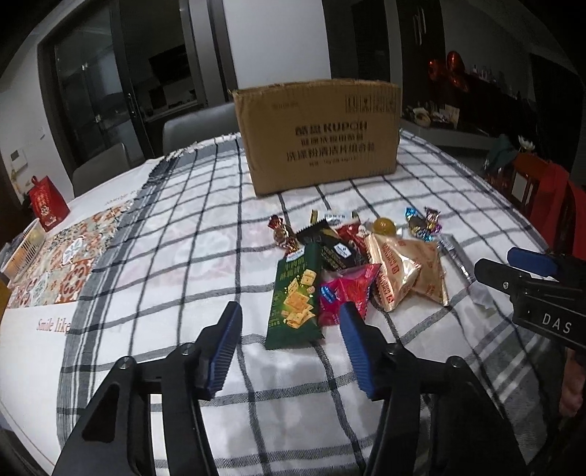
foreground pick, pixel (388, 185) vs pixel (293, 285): pixel (293, 285)
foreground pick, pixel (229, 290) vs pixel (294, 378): pixel (294, 378)
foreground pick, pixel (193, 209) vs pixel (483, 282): pixel (483, 282)
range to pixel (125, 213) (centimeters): 37
